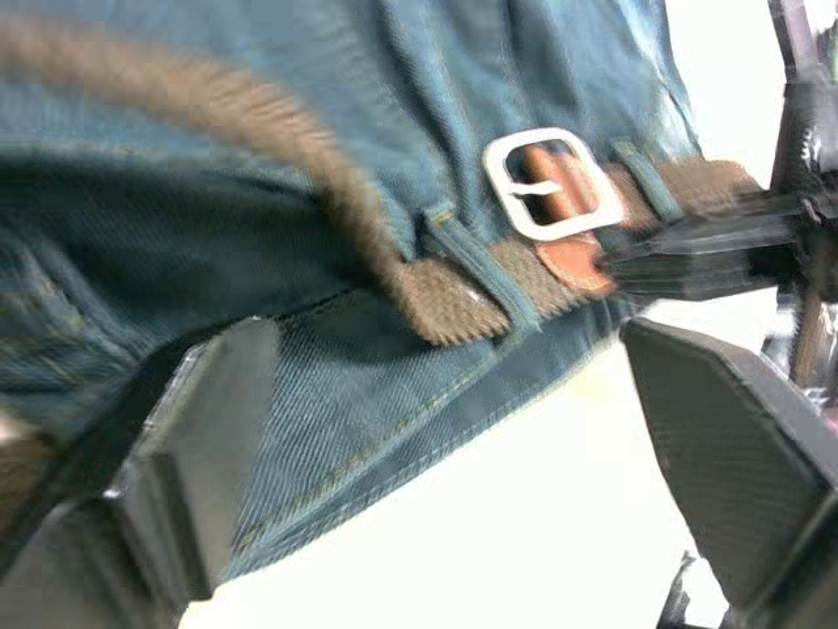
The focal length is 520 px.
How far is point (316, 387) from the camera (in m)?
0.116
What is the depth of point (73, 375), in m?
0.084
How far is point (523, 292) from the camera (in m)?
0.151
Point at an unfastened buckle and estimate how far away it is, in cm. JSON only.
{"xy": [511, 190], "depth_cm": 16.4}
